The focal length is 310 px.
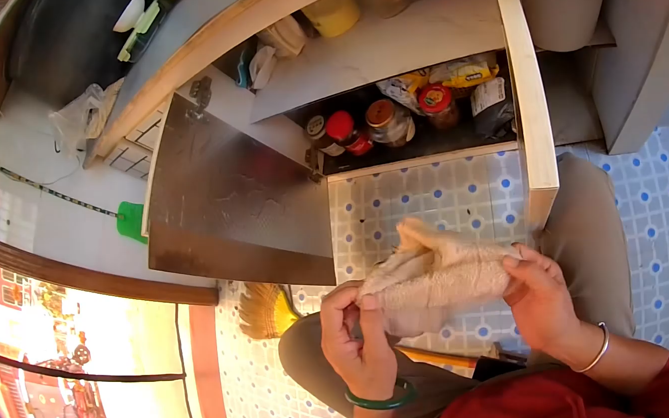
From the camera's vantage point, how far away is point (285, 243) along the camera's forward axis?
74.6 centimetres

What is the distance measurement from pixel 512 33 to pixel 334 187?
91.4cm

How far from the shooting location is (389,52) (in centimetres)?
56.2

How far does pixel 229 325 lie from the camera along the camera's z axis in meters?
1.232

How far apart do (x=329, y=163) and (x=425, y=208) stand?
13.78 inches

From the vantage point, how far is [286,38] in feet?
2.195

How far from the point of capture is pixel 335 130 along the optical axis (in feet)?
2.760

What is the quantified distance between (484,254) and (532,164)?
0.444 ft

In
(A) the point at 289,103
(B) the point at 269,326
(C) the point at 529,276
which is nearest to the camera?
(C) the point at 529,276

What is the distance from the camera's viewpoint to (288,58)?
0.751 m

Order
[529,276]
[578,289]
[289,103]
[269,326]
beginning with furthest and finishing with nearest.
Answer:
[269,326]
[289,103]
[578,289]
[529,276]

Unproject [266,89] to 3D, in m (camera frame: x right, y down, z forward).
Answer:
(-0.192, -0.308, 0.760)

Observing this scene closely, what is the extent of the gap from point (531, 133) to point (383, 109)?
643 millimetres

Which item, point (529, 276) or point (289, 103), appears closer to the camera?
point (529, 276)

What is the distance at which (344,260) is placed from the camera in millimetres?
989

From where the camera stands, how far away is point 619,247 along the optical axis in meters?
0.244

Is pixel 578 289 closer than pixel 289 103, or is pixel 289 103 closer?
pixel 578 289

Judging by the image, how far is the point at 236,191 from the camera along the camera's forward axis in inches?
26.11

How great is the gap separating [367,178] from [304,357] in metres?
0.674

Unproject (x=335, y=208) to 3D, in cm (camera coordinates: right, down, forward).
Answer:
(0.5, -0.2, 105.2)

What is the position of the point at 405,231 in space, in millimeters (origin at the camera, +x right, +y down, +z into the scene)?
(85, 27, 363)

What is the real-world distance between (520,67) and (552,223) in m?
0.194

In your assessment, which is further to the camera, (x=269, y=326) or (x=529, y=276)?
(x=269, y=326)
